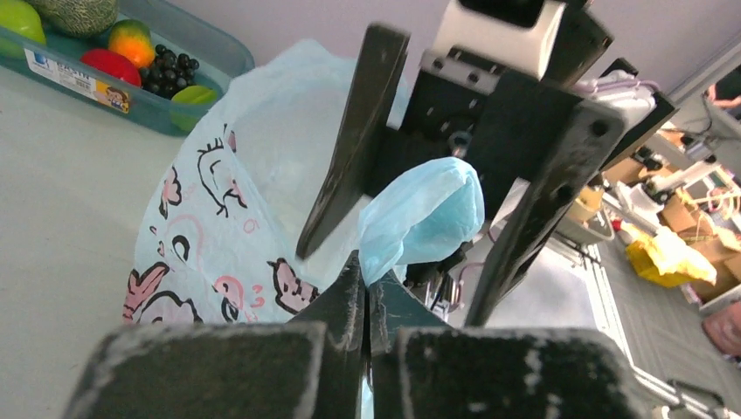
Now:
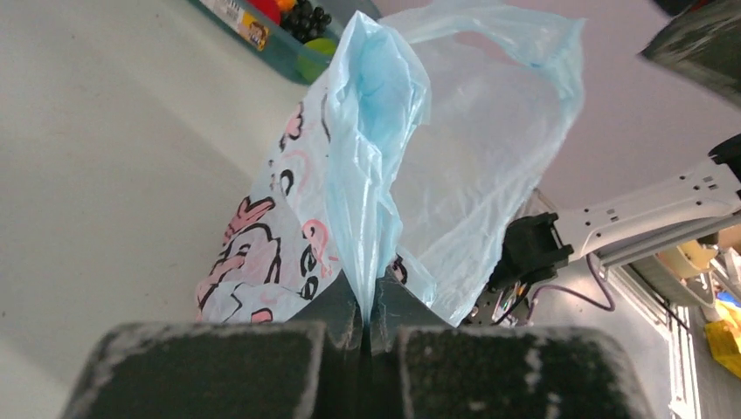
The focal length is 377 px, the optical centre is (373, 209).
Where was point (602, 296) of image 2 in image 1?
hidden
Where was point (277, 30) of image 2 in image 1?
[138, 92]
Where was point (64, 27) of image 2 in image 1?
out of view
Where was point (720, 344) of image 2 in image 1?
[640, 261]
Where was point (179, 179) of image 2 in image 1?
[62, 272]
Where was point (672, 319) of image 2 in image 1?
[585, 259]
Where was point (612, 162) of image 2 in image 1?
hidden
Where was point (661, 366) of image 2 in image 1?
[584, 303]
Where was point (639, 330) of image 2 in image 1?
[559, 279]
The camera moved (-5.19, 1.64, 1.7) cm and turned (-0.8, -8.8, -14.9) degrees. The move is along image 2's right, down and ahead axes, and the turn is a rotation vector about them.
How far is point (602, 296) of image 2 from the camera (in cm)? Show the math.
Match in image 1: hidden, so can't triangulate
Estimated depth ≈ 75.0 cm
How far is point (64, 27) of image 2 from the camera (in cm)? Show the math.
Match in image 1: out of view, so can't triangulate
Estimated depth ≈ 44.5 cm
